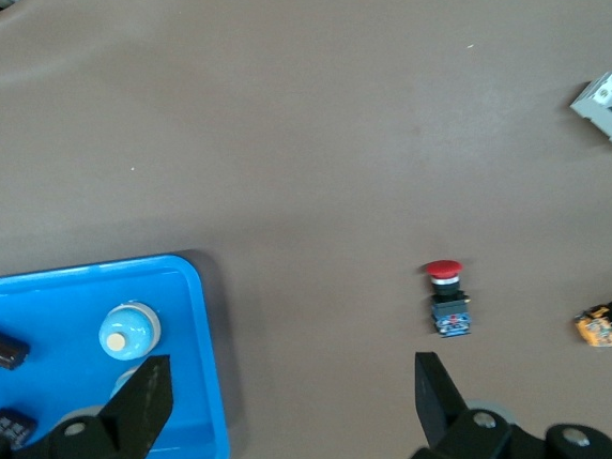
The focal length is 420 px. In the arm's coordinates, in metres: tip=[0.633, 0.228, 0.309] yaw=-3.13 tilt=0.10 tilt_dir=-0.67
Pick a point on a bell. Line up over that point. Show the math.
Bell: at (128, 329)
Where the gripper would land: (328, 247)
Gap right in the picture ≈ -0.219 m
Gap up in the picture ≈ -0.084 m
Picture right, in the arm's axes = (cos(yaw), sin(yaw)) = (cos(-3.13), sin(-3.13)) = (-1.000, -0.012)
Picture up, in the arm's axes = (-sin(yaw), cos(yaw)) = (0.012, -1.000)
Move = gap right × picture right + gap up × picture up = -0.219 × (-1.000, -0.012) + (-0.084) × (0.012, -1.000) = (0.218, 0.087) m
New position = tip + move = (0.633, 0.228) + (0.218, 0.087) = (0.851, 0.315) m
Length of the move = √(0.218² + 0.087²) = 0.235 m
Lined up to begin with (within 0.02 m)? 0.235 ≥ 0.02, so no
